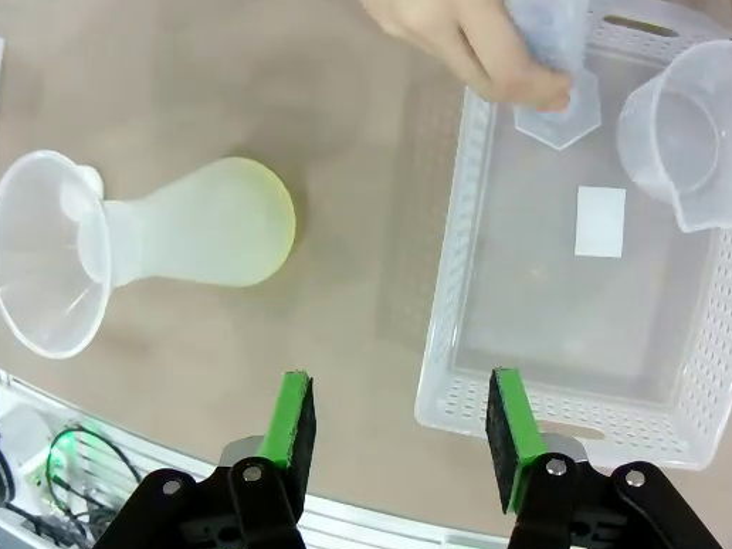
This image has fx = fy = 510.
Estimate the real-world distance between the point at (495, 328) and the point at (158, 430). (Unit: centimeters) Approximately 35.3 centimeters.
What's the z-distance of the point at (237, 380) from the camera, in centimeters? Approximately 44.9 centimeters.
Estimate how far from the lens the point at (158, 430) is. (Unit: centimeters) Approximately 48.7 centimeters.
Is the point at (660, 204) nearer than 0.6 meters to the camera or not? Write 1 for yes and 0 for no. 1
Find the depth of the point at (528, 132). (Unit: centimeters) Approximately 35.0 centimeters.
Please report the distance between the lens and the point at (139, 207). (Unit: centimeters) Approximately 26.4 centimeters.
